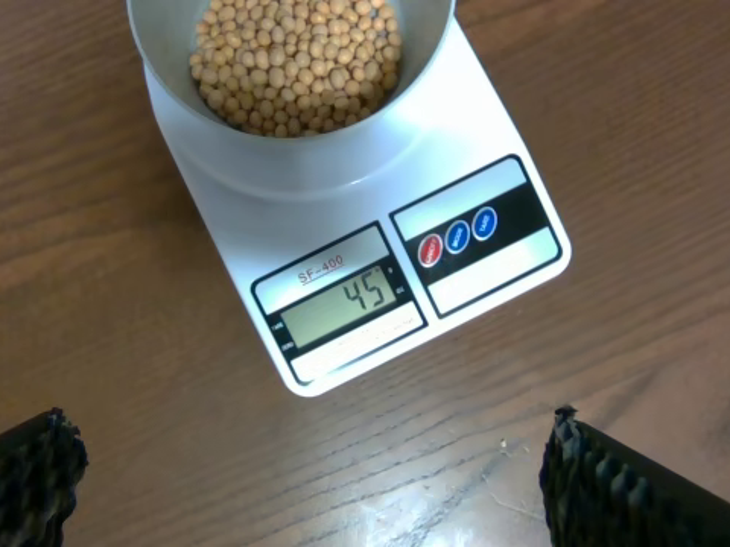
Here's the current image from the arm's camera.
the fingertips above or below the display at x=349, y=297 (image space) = below
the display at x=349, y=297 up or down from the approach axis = down
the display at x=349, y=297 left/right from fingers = right by 1.6 cm
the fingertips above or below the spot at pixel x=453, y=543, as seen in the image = above
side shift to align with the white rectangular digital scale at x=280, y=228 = left by 1.6 cm
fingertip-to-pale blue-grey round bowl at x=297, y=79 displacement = left by 0.8 cm, then up by 5.5 cm, then forward by 14.9 cm
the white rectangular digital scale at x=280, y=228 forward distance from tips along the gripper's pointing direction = 14.5 cm
